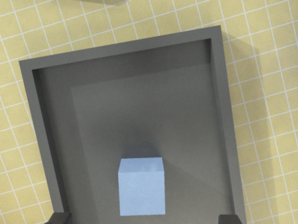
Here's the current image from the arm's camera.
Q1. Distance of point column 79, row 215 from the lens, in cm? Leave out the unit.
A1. 22.4

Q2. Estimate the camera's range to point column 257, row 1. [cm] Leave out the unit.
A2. 20.5

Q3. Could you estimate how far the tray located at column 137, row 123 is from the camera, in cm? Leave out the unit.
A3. 21.4

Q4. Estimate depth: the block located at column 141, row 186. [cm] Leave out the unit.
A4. 19.3

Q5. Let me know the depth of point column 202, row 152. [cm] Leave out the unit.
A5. 21.8

